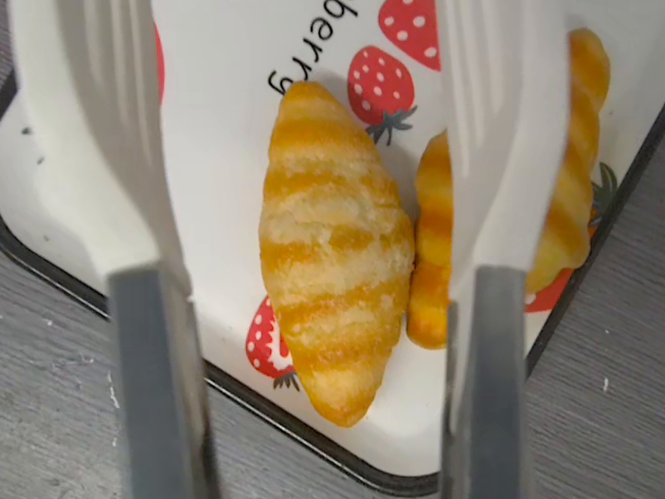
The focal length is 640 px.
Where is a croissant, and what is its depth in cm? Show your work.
Position in the image: (337, 249)
Edges: (259, 246), (411, 264)
Apparent size = sqrt((411 - 259)^2 + (264 - 246)^2) = 153 px
Actual size ≈ 6.4 cm
Depth = focal length * actual size / apparent size = 640 * 6.4 / 153 = 26.8 cm
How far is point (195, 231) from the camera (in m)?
0.30
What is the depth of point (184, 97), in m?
0.30
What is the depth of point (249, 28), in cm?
29.9
